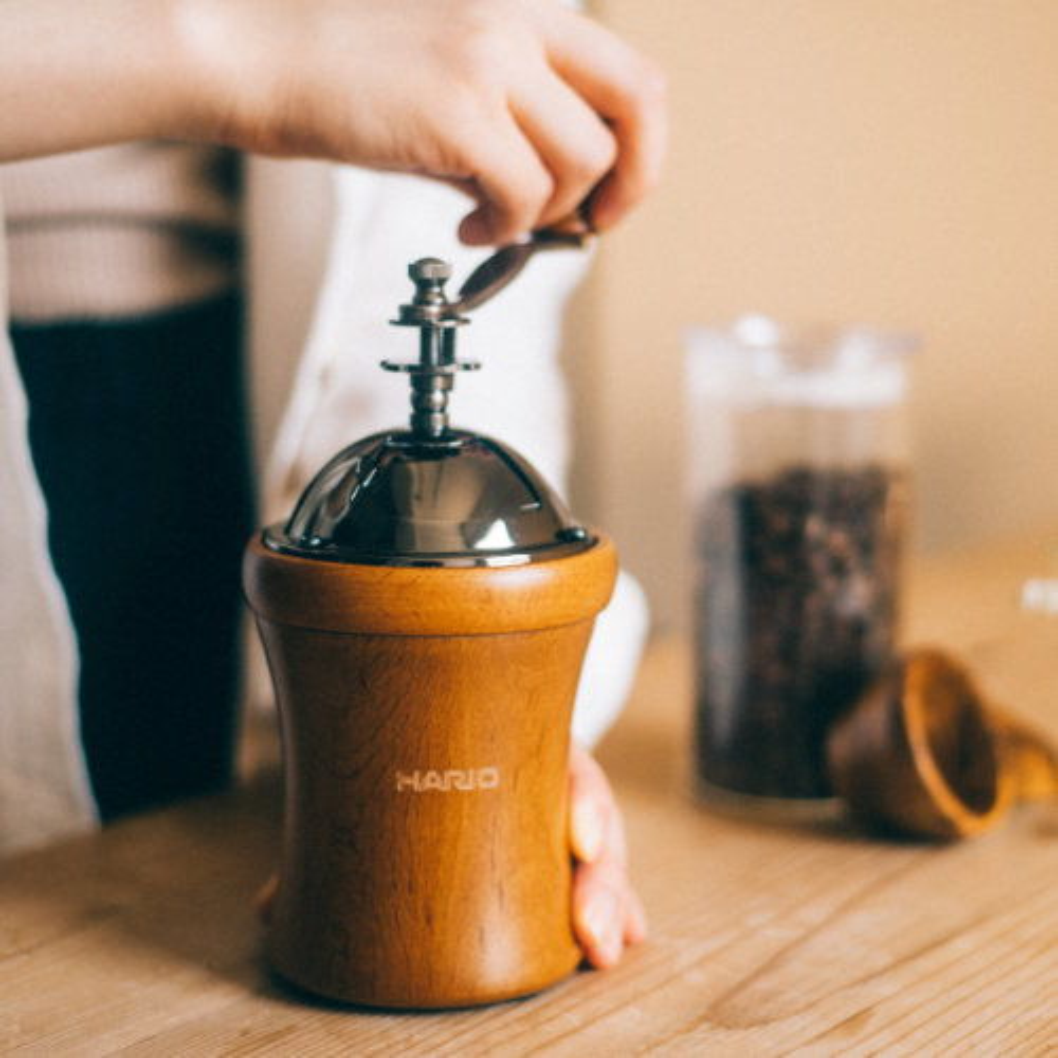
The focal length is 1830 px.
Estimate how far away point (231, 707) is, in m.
0.81
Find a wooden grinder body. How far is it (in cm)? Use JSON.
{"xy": [426, 771], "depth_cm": 48.2}
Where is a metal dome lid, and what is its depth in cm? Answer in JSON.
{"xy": [432, 475], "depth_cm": 47.6}
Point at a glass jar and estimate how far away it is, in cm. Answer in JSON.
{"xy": [792, 542], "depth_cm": 64.6}
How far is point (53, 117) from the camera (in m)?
0.50
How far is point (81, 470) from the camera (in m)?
0.74
